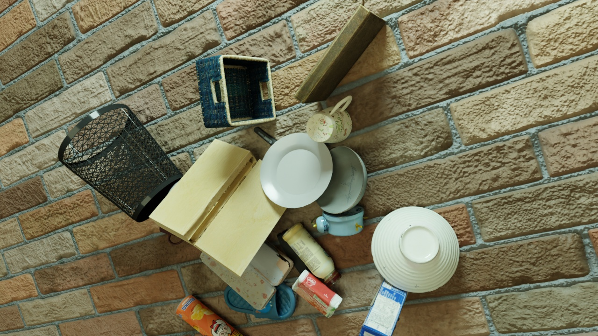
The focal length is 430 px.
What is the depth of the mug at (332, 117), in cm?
90.6
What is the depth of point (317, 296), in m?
1.00
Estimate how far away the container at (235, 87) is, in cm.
93.8
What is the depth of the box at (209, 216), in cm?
98.1
